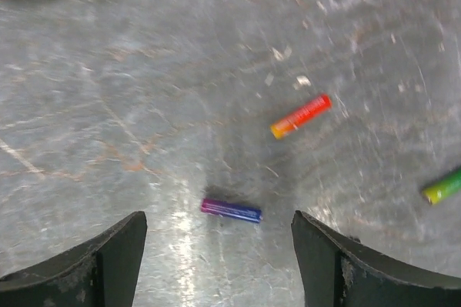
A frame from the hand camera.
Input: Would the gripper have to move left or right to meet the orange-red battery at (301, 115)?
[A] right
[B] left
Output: A
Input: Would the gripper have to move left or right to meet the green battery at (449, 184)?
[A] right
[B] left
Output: A
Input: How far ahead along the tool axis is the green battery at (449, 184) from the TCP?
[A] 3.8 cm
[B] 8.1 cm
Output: A
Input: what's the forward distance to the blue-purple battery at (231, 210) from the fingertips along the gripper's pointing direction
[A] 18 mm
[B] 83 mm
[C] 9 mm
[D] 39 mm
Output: D
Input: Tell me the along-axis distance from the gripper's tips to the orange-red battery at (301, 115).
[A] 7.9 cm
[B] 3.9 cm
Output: A
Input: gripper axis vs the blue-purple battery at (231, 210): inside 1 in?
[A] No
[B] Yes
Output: A
